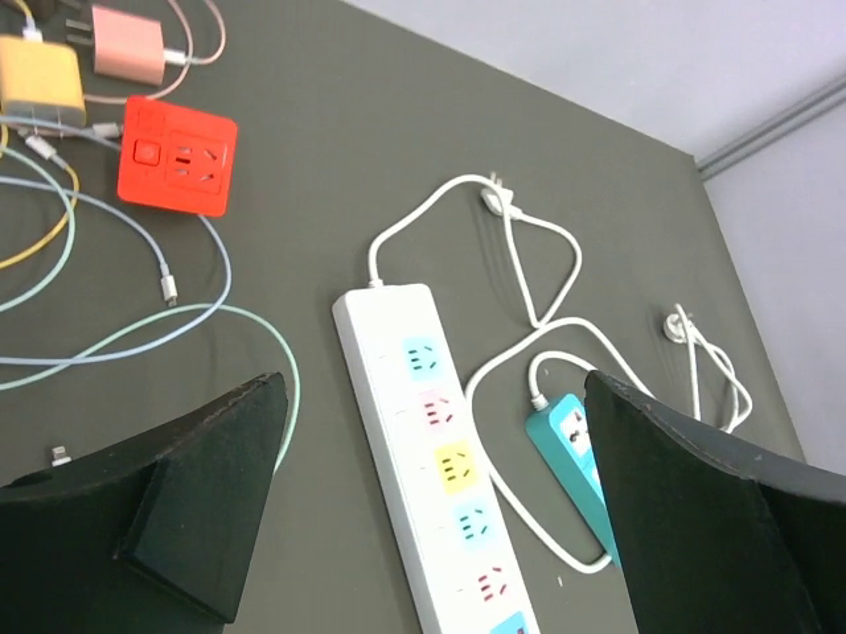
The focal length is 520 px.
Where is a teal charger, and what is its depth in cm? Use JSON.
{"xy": [557, 429], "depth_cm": 44.6}
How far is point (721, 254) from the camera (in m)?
0.846
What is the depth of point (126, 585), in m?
0.075
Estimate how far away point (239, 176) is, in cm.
39.4
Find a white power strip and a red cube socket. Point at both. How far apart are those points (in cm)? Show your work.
White power strip: pixel (463, 571), depth: about 35.1 cm
Red cube socket: pixel (177, 152), depth: about 30.0 cm
Gap in the image plane: about 31.9 cm
Depth gap = 35.1 - 30.0 = 5.1 cm
Straight-line distance = sqrt(gap in the image plane^2 + depth gap^2) = sqrt(31.9^2 + 5.1^2) = 32.3 cm
